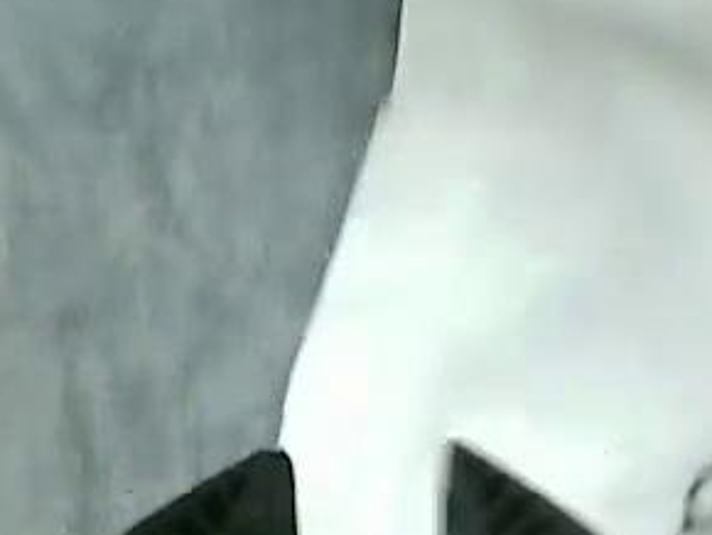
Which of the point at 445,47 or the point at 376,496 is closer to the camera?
the point at 445,47

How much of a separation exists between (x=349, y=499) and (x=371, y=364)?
0.027m

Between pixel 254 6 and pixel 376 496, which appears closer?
pixel 254 6

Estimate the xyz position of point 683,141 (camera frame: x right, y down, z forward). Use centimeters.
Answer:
(5.5, -2.1, 18.6)

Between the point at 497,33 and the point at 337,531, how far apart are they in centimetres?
9.5

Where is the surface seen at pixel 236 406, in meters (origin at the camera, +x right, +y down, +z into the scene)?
(-0.022, 0.025, 0.200)

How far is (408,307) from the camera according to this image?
0.195 m

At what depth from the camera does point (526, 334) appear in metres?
0.194

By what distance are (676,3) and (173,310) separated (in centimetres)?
9.9

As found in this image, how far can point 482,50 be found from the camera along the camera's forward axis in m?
0.182

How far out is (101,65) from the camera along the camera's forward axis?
0.605 ft

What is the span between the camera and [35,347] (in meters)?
0.198

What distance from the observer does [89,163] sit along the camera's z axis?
0.189 metres

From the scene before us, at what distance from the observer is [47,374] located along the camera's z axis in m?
0.200

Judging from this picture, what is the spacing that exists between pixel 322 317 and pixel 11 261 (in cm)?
5.5

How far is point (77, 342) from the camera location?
19.8cm

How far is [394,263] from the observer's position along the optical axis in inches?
7.58

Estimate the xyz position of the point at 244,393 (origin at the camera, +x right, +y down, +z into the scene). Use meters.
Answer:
(-0.020, 0.023, 0.200)

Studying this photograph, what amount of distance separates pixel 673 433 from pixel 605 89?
63 mm
